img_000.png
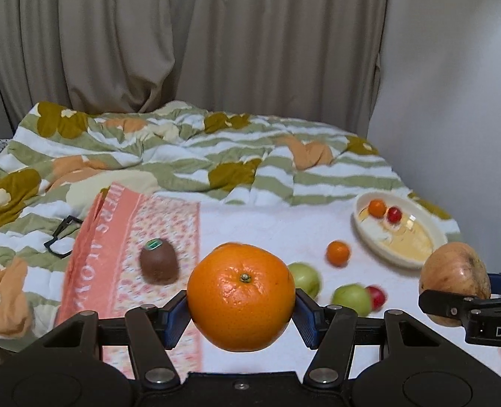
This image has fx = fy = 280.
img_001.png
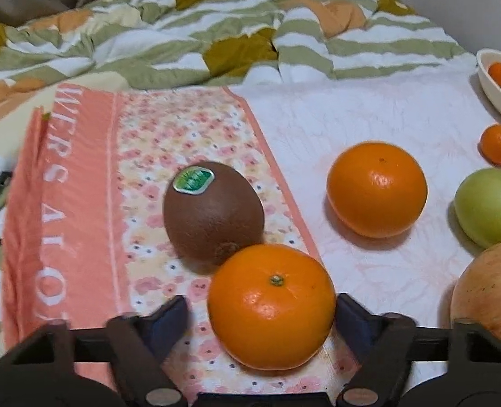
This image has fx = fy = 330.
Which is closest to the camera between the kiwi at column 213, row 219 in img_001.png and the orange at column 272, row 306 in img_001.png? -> The orange is the nearer one.
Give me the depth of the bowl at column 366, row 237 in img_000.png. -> It's about 42.4 centimeters away.
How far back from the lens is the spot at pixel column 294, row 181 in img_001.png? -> Close to 22.2 centimeters.
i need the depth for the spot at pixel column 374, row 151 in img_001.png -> Estimated at 17.6 centimeters.
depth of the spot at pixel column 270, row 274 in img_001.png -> Maybe 13.4 centimeters.
